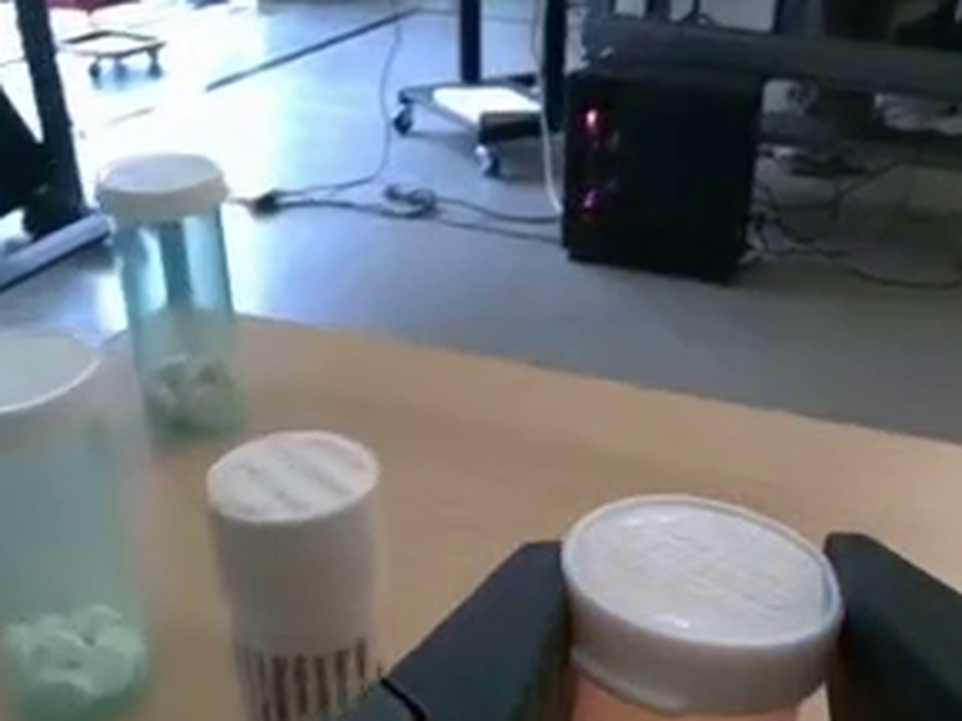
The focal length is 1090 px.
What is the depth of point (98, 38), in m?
3.975
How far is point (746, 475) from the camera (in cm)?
25.5
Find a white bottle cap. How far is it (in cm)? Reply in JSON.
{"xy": [162, 185], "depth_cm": 22.7}
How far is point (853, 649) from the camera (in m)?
0.089
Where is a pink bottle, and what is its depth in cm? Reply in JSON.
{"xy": [703, 595], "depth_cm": 9.4}
